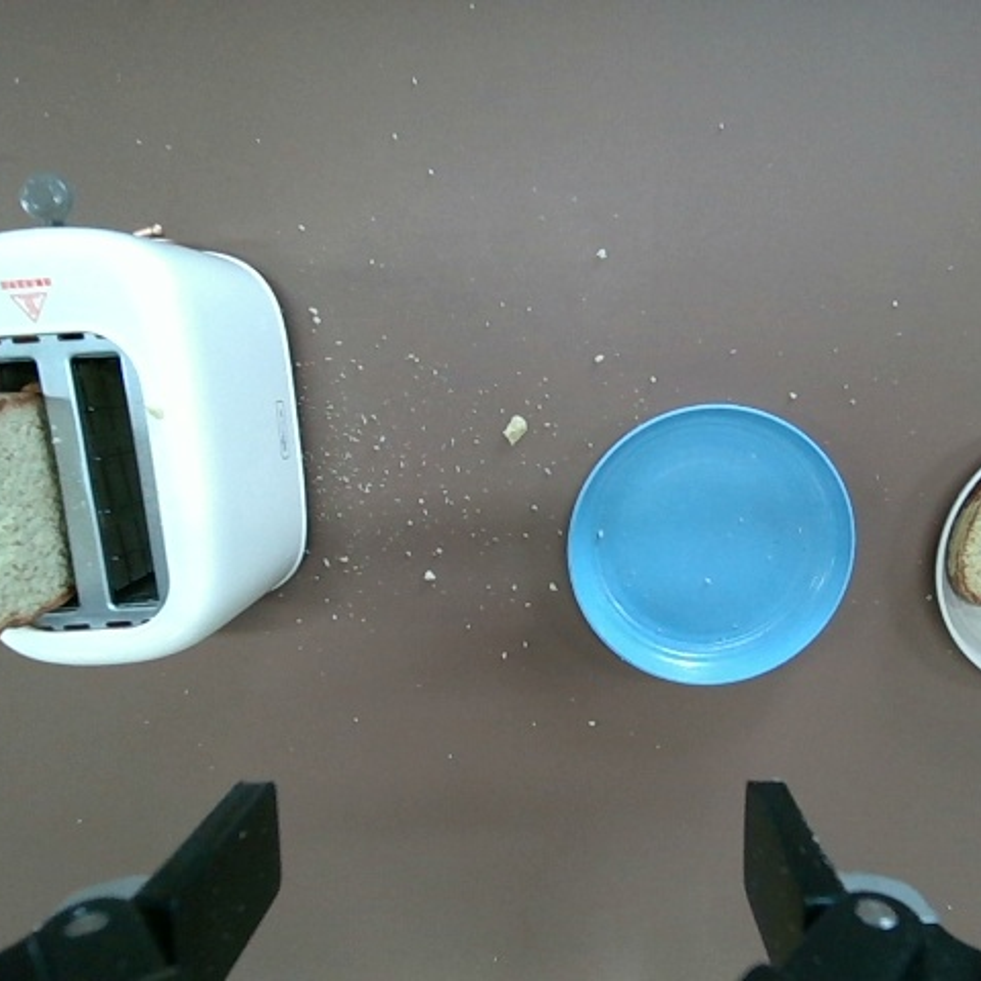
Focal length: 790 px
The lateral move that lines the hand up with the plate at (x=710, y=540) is four inches right.
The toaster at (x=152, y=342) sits twelve inches from the gripper's fingertips.
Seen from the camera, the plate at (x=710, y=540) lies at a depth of twenty-two inches.
